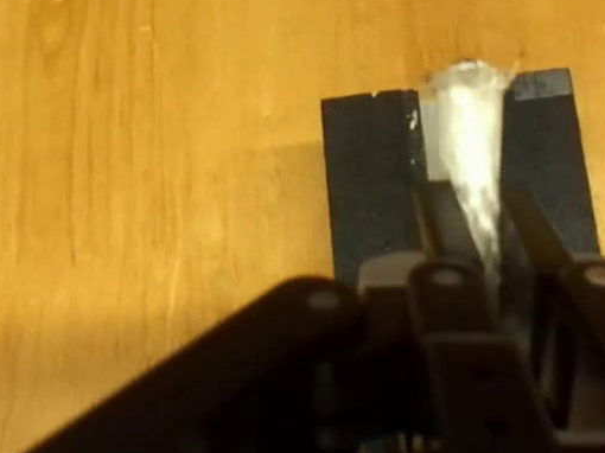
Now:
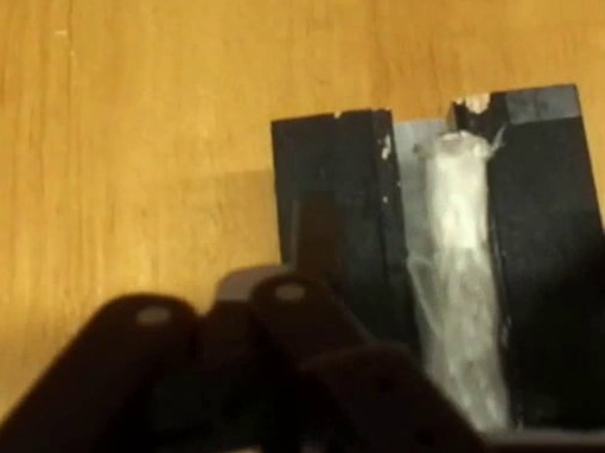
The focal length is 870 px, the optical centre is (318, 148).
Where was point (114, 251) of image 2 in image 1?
[191, 210]
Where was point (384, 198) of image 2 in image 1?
[412, 160]
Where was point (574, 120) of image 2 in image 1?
[567, 97]
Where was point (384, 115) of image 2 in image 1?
[412, 94]
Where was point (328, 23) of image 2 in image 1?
[369, 17]
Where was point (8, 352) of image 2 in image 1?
[107, 291]
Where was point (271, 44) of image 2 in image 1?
[320, 36]
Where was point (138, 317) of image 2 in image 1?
on the gripper
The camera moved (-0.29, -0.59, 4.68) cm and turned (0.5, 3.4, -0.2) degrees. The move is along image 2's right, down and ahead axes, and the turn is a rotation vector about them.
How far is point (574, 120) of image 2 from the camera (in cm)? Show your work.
In image 1: (567, 97)
Lens distortion: small
Without the rotation = (567, 97) rotated by (-0.5, -3.4, 0.2) degrees = (512, 106)
Parallax in x = 512 - 574 = -62 px
Pixels from centre = 512 - 318 = 194 px
Depth = (focal length * move right - pixels from centre * move ahead) / parallax = (870 * (-0.29) - 194 * 4.68) / (-62) = (-252.3 - 907.92) / (-62) = -1160.22 / (-62) = 18.7 cm
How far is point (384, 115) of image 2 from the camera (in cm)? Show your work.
In image 1: (412, 94)
Lens distortion: small
Without the rotation = (412, 94) rotated by (-0.5, -3.4, 0.2) degrees = (360, 102)
Parallax in x = 360 - 384 = -24 px
Pixels from centre = 360 - 318 = 42 px
Depth = (focal length * move right - pixels from centre * move ahead) / parallax = (870 * (-0.29) - 42 * 4.68) / (-24) = (-252.3 - 196.56) / (-24) = -448.86 / (-24) = 18.7 cm
